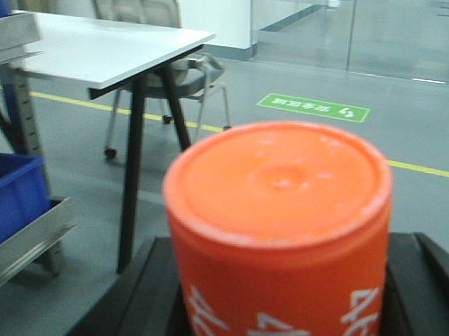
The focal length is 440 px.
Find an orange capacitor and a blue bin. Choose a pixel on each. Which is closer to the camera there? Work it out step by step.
Orange capacitor: at (279, 240), depth ≈ 7.1 cm
Blue bin: at (11, 195), depth ≈ 118.0 cm
Compare the depths: 7.1 < 118.0
Closer to the camera: orange capacitor
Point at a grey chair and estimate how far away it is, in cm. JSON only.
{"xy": [140, 9], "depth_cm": 185.8}
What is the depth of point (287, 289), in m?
0.073
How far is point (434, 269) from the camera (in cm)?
9.1
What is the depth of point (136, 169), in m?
1.498
